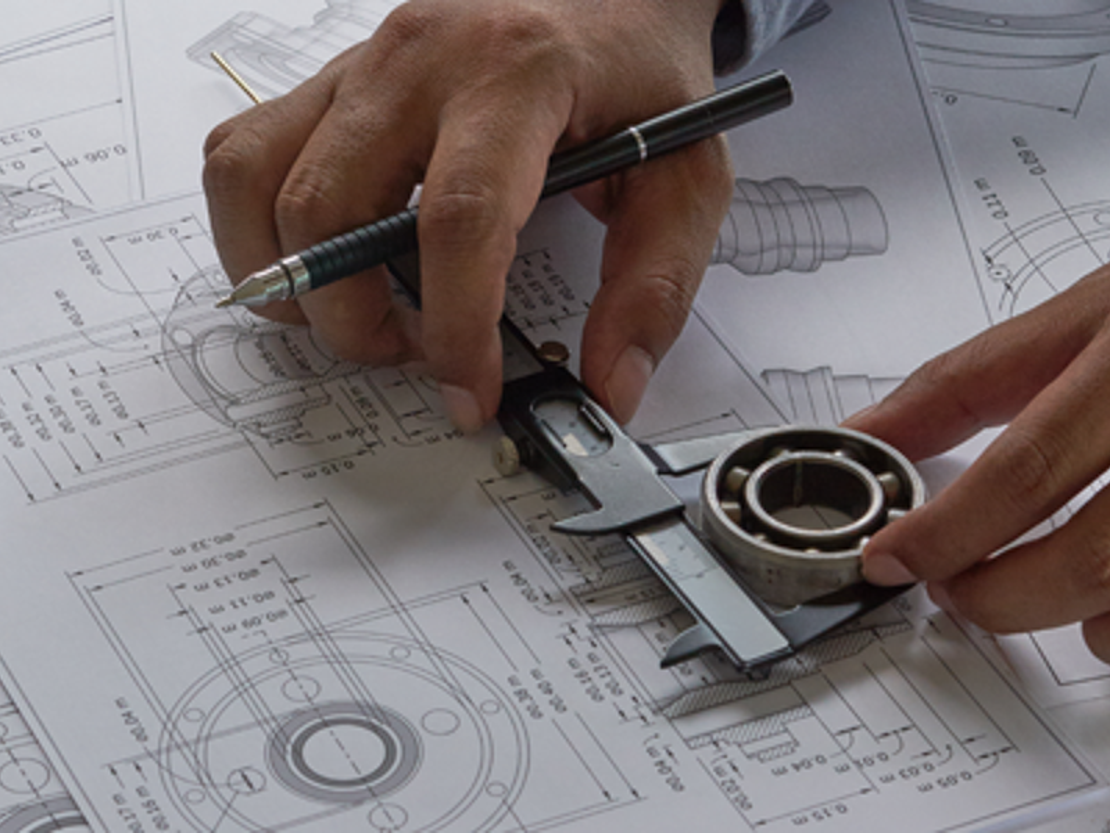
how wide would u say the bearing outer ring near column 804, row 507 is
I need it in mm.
45 mm
